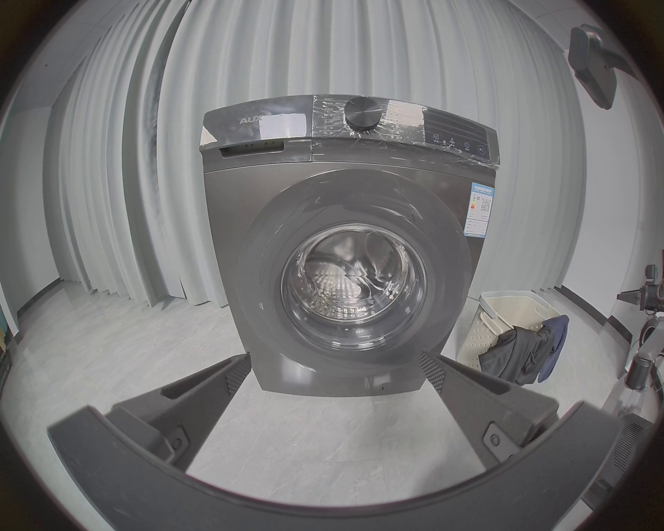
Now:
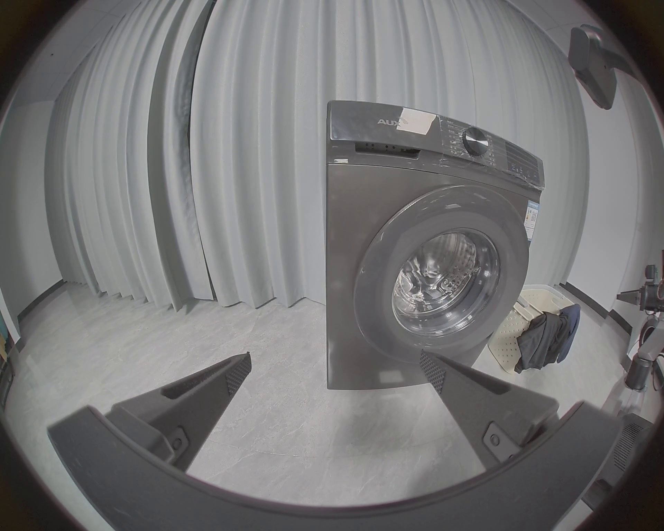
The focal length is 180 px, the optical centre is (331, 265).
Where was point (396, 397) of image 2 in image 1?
[331, 407]
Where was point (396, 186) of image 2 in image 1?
[264, 185]
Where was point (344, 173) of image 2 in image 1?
[212, 181]
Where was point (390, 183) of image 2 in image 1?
[257, 182]
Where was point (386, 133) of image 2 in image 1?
[247, 132]
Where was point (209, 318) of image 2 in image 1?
[178, 315]
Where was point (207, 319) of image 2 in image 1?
[177, 316]
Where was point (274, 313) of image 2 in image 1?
hidden
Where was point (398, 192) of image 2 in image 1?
[267, 190]
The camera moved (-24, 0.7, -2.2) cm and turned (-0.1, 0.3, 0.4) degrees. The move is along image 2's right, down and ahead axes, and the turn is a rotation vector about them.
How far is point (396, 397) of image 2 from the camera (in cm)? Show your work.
Match in image 1: (331, 407)
Lens distortion: too large to triangulate
Depth ≈ 55.2 cm
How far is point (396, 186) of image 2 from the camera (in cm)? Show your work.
Match in image 1: (264, 185)
Lens distortion: too large to triangulate
Depth ≈ 30.8 cm
